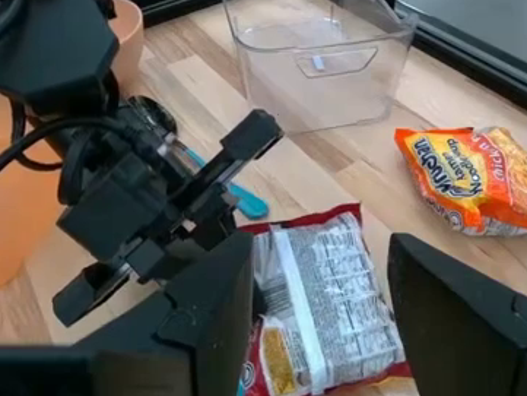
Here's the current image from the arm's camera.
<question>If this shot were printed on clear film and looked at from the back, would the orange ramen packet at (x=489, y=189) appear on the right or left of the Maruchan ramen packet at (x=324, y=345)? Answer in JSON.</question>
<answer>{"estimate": "left"}</answer>
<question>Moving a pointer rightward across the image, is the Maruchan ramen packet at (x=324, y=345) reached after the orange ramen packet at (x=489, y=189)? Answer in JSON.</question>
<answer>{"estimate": "no"}</answer>
